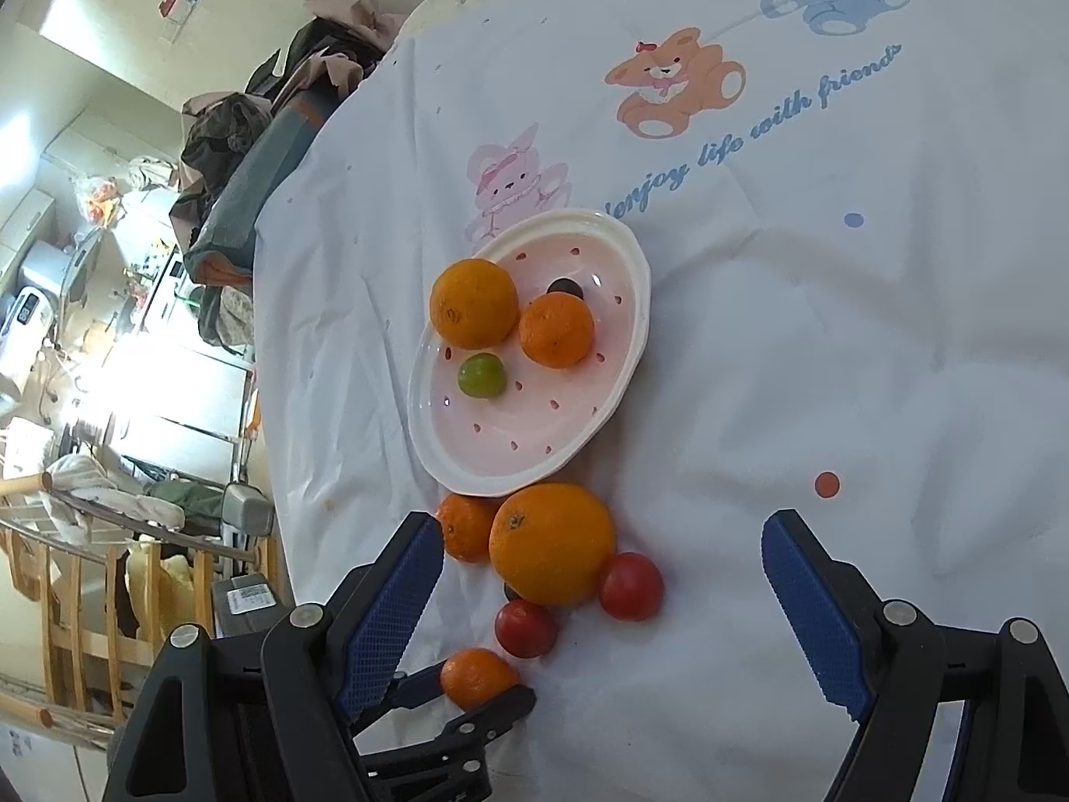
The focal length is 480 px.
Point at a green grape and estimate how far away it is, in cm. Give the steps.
Position in the image: (481, 376)
Edges: (457, 375), (506, 375)
Span in pixels = 506 − 457 = 49 px
True span ≈ 3.3 cm
Depth = focal length × true span / span in pixels = 480 × 3.3 / 49 = 32.3 cm
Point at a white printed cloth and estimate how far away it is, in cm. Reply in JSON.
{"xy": [917, 155], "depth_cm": 18.9}
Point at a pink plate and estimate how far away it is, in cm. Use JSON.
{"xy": [481, 447], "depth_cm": 30.3}
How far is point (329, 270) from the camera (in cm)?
48.8
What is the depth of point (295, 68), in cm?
80.6
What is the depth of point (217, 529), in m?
1.669
